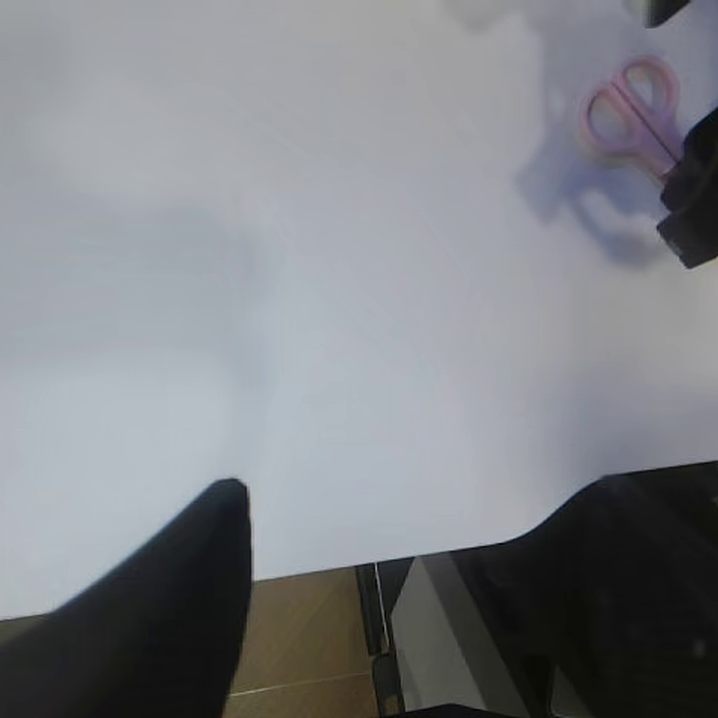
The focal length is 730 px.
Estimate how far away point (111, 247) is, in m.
0.338
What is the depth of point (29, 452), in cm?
33.5
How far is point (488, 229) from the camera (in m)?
0.354
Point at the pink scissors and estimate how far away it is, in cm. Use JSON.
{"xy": [649, 141], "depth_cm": 36.1}
